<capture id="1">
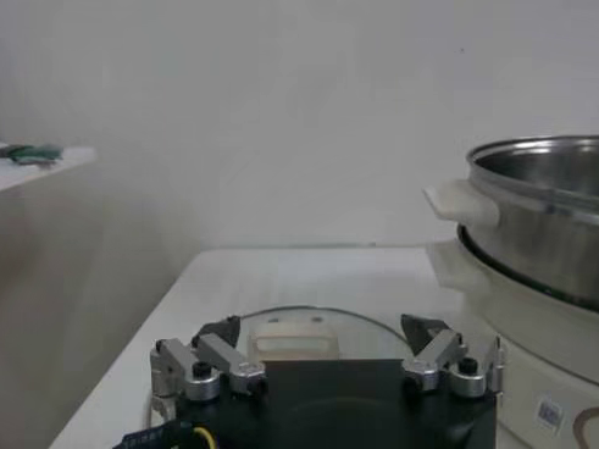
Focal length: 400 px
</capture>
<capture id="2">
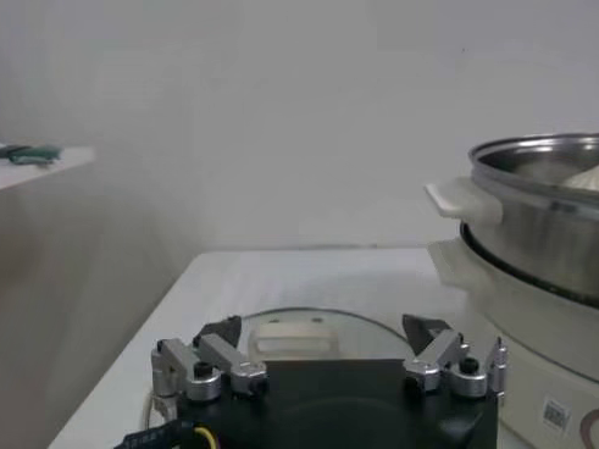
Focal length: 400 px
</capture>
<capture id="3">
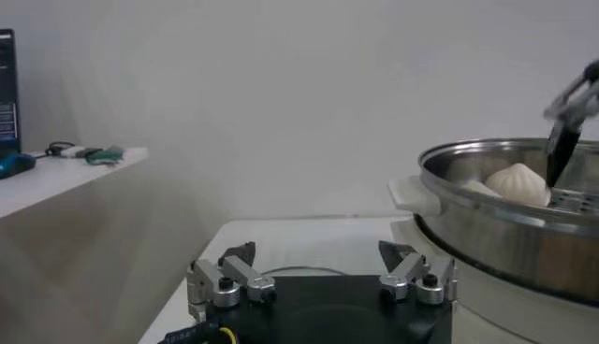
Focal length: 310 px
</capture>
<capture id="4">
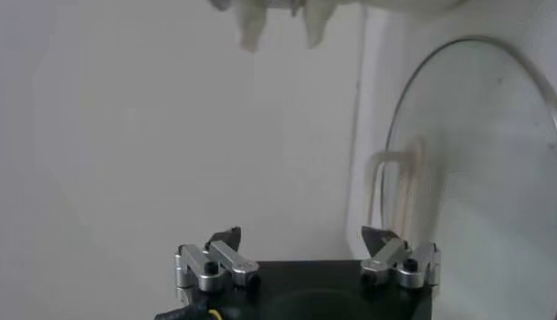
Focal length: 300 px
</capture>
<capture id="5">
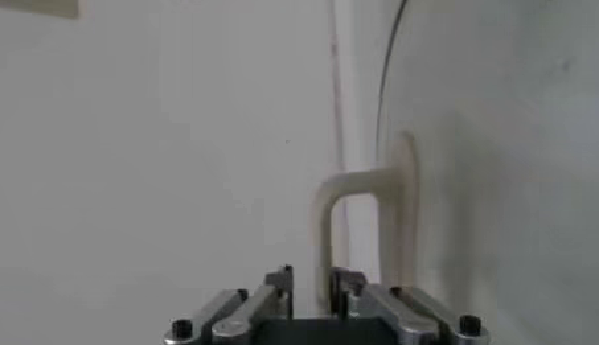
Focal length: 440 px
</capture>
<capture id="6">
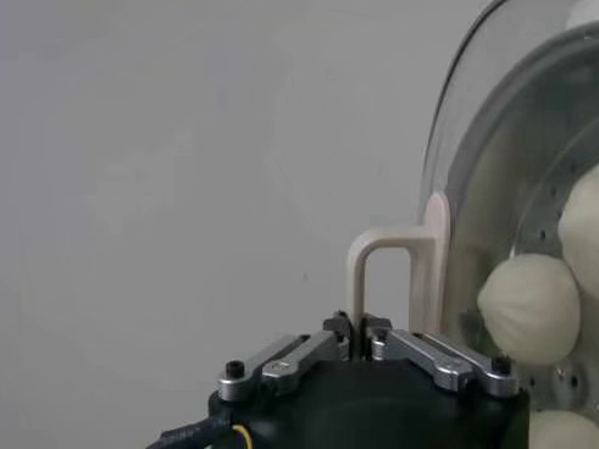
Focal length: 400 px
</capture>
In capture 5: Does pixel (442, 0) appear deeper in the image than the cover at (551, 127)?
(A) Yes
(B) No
(A)
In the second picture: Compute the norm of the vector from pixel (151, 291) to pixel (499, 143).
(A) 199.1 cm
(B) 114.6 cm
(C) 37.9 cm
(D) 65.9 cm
(D)
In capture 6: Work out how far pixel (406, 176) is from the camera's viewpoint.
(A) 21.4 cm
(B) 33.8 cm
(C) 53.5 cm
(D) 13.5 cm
(C)
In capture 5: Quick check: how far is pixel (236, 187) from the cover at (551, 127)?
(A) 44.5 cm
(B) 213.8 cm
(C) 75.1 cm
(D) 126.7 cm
(A)
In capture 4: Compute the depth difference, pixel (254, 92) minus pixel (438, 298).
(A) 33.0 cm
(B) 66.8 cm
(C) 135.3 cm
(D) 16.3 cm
(A)
